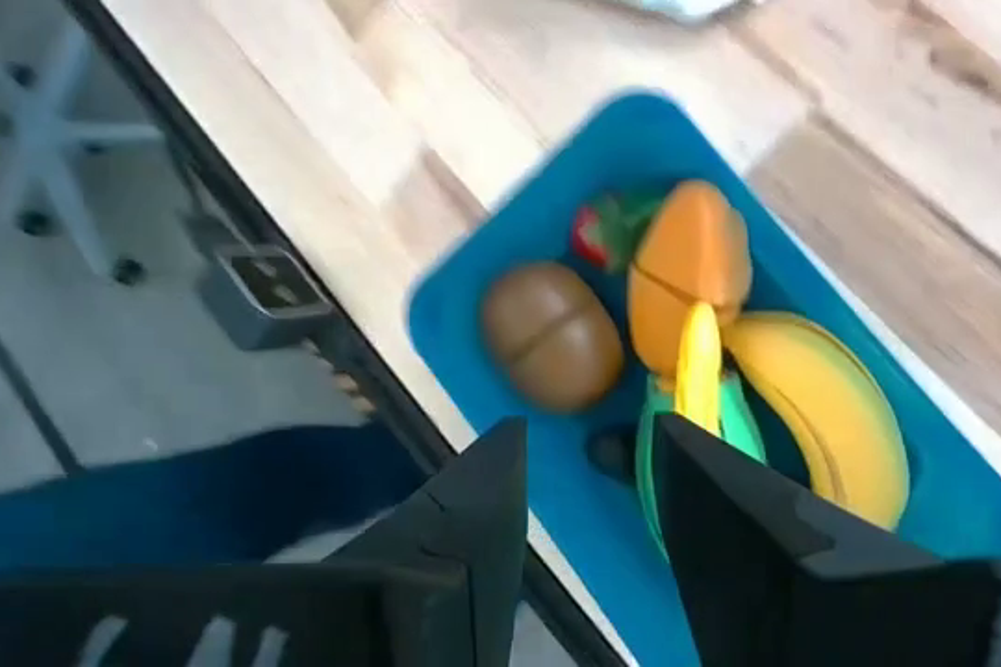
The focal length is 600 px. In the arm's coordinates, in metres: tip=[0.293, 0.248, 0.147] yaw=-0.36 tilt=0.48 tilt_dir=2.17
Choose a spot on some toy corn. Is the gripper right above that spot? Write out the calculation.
Toy corn: at (696, 362)
Spot straight below the gripper: (691, 364)
Offset right in the picture ≈ 0.002 m
Offset up in the picture ≈ 0.001 m
Picture right, in the arm's axes = (cos(yaw), sin(yaw)) = (cos(-0.36), sin(-0.36)) = (0.936, -0.352)
Picture up, in the arm's axes = (-sin(yaw), cos(yaw)) = (0.352, 0.936)
Move = offset right · picture right + offset up · picture up = 0.002 · (0.936, -0.352) + 0.001 · (0.352, 0.936) = (0.002, 0.000) m
New position = tip + move = (0.293, 0.248) + (0.002, 0.000) = (0.295, 0.248) m
Length of the move = √(0.002² + 0.000²) = 0.002 m
Lined up (within 0.02 m)? 0.002 < 0.02, so yes
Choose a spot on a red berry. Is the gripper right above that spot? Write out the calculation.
Red berry: at (588, 232)
Spot straight below the gripper: (691, 364)
Offset right in the picture ≈ -0.042 m
Offset up in the picture ≈ 0.046 m
Picture right, in the arm's axes = (cos(yaw), sin(yaw)) = (cos(-0.36), sin(-0.36)) = (0.936, -0.352)
Picture up, in the arm's axes = (-sin(yaw), cos(yaw)) = (0.352, 0.936)
Move = offset right · picture right + offset up · picture up = -0.042 · (0.936, -0.352) + 0.046 · (0.352, 0.936) = (-0.023, 0.058) m
New position = tip + move = (0.293, 0.248) + (-0.023, 0.058) = (0.270, 0.306) m
Length of the move = √((-0.023)² + 0.058²) = 0.062 m
Lined up (within 0.02 m)? 0.062 ≥ 0.02, so no
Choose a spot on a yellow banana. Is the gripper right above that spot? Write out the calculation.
Yellow banana: at (835, 417)
Spot straight below the gripper: (691, 364)
Offset right in the picture ≈ 0.047 m
Offset up in the picture ≈ -0.020 m
Picture right, in the arm's axes = (cos(yaw), sin(yaw)) = (cos(-0.36), sin(-0.36)) = (0.936, -0.352)
Picture up, in the arm's axes = (-sin(yaw), cos(yaw)) = (0.352, 0.936)
Move = offset right · picture right + offset up · picture up = 0.047 · (0.936, -0.352) + (-0.020) · (0.352, 0.936) = (0.037, -0.035) m
New position = tip + move = (0.293, 0.248) + (0.037, -0.035) = (0.330, 0.213) m
Length of the move = √(0.037² + (-0.035)²) = 0.051 m
Lined up (within 0.02 m)? 0.051 ≥ 0.02, so no
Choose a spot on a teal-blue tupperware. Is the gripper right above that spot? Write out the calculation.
Teal-blue tupperware: at (492, 278)
Spot straight below the gripper: (691, 364)
Offset right in the picture ≈ -0.078 m
Offset up in the picture ≈ 0.028 m
Picture right, in the arm's axes = (cos(yaw), sin(yaw)) = (cos(-0.36), sin(-0.36)) = (0.936, -0.352)
Picture up, in the arm's axes = (-sin(yaw), cos(yaw)) = (0.352, 0.936)
Move = offset right · picture right + offset up · picture up = -0.078 · (0.936, -0.352) + 0.028 · (0.352, 0.936) = (-0.063, 0.054) m
New position = tip + move = (0.293, 0.248) + (-0.063, 0.054) = (0.230, 0.302) m
Length of the move = √((-0.063)² + 0.054²) = 0.083 m
Lined up (within 0.02 m)? 0.083 ≥ 0.02, so no
